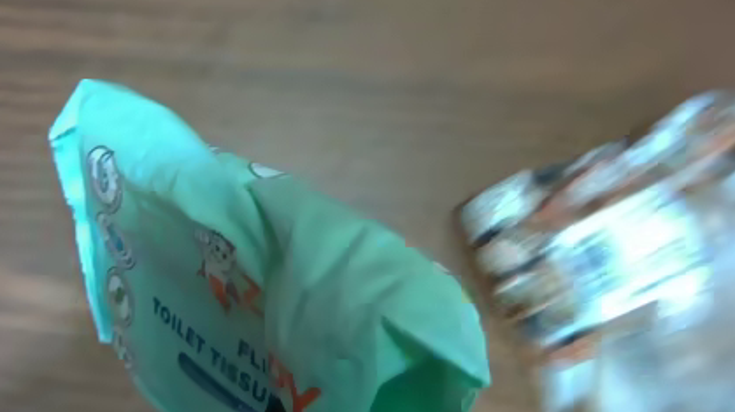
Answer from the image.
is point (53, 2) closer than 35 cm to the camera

yep

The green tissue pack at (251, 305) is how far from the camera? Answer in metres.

roughly 0.09 m

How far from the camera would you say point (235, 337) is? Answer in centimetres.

roughly 10 cm

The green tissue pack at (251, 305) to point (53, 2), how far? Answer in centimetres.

roughly 18 cm

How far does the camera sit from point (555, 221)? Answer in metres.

roughly 0.26 m

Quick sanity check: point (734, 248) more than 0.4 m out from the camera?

nope

